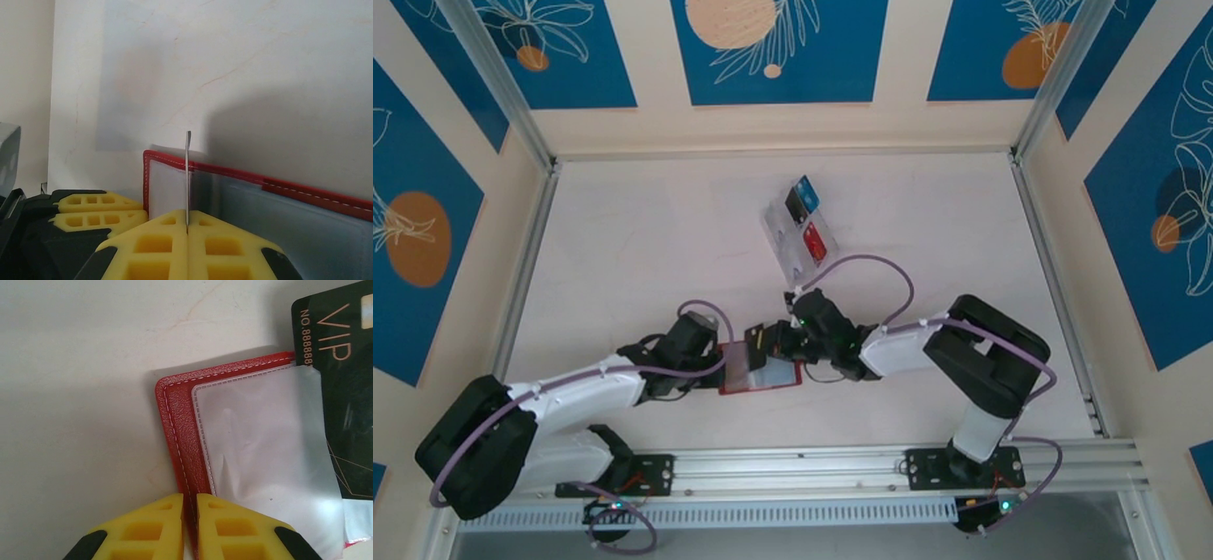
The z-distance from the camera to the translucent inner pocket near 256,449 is 0.093m.
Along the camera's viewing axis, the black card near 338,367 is 0.085m out.
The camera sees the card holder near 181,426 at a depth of 0.086m.
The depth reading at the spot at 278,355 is 0.092m.
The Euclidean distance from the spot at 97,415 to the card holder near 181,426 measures 0.030m.
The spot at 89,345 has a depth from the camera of 0.080m.
